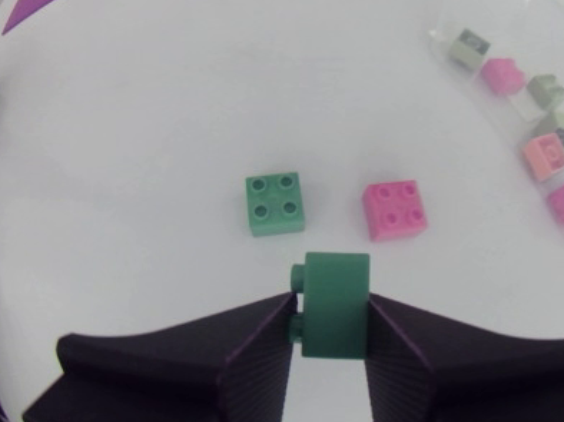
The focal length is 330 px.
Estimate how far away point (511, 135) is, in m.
0.248
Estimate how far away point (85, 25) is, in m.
0.249
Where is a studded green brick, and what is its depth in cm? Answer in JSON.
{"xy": [560, 125], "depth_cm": 21.1}
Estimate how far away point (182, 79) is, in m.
0.230
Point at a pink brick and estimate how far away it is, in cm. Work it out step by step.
Position in the image: (394, 211)
Endpoints: (365, 214), (421, 206)
Size in pixels = √((421 − 365)² + (214 − 206)²) = 57 px
Real size ≈ 3.3 cm
Depth = focal length × real size ÷ size in pixels = 330 × 3.3 ÷ 57 = 19.1 cm
